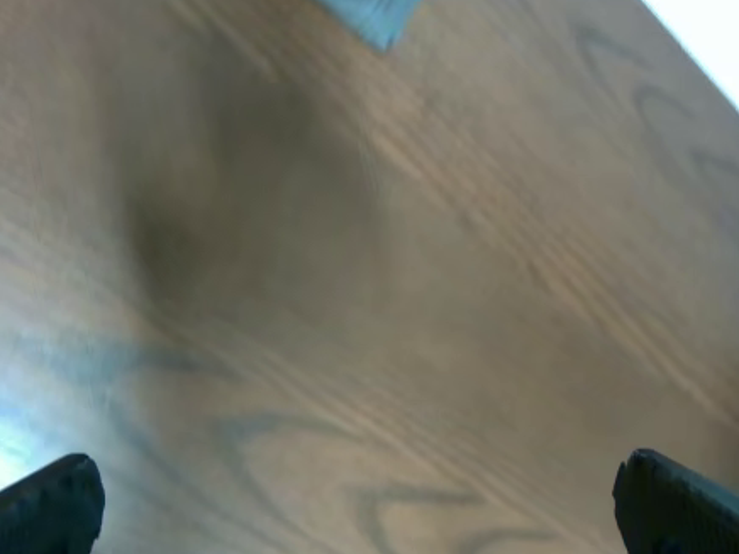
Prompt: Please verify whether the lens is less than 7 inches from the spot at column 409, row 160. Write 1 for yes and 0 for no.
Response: 0

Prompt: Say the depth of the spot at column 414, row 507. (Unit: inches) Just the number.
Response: 15.5

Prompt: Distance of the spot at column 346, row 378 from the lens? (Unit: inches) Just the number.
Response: 15.0

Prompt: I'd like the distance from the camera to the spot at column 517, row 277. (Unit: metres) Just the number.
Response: 0.465

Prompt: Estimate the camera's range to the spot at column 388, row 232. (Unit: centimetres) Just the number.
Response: 41.0

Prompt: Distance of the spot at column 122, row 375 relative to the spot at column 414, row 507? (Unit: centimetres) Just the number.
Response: 22.1

